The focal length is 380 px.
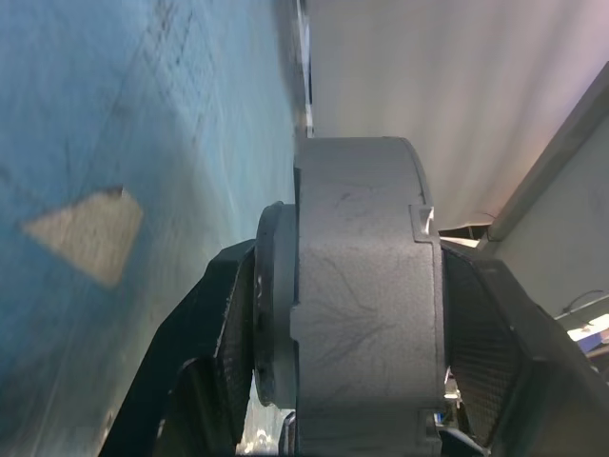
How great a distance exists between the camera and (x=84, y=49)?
0.274 ft

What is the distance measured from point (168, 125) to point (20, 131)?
0.063 m

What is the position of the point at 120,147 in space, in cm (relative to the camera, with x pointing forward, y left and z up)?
(9.6, 4.8, 2.1)

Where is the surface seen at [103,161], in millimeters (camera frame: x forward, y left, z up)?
(89, 48, 16)

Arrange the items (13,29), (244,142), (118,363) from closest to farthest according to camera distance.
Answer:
(13,29)
(118,363)
(244,142)

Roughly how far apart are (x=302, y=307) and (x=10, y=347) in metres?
0.050

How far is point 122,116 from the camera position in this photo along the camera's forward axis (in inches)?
3.83

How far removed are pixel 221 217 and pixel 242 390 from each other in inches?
4.39

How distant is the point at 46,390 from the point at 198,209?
89 millimetres

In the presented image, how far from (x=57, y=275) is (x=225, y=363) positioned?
38 millimetres

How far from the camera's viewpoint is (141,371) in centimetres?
6.7

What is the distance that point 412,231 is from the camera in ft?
0.255

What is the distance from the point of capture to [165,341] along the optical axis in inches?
2.77

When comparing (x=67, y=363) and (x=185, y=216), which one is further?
(x=185, y=216)

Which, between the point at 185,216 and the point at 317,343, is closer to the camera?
the point at 317,343

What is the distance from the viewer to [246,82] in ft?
0.787

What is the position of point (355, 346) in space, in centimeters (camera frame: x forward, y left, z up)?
(7.1, -0.9, -2.2)

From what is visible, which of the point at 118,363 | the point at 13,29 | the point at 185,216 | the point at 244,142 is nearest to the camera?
the point at 13,29

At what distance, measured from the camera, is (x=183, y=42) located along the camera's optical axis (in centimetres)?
13.9

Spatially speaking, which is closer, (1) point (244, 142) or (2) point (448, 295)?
(2) point (448, 295)

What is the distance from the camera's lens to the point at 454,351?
0.264 ft

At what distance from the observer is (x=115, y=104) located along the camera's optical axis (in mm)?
95

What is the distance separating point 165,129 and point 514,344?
0.113m
